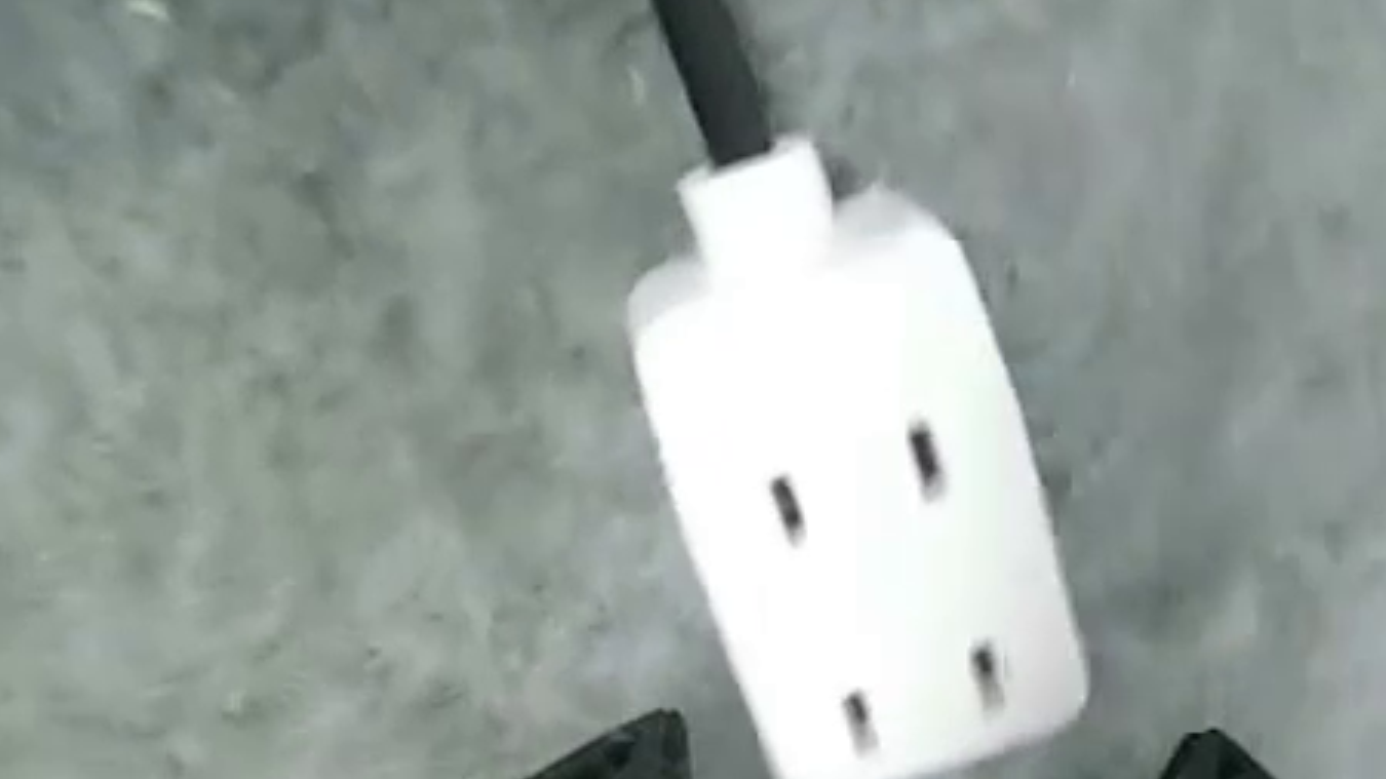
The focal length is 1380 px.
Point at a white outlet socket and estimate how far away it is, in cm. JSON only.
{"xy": [851, 521], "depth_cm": 11.7}
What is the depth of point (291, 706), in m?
0.139
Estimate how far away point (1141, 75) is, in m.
0.127
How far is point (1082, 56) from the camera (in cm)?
12.5
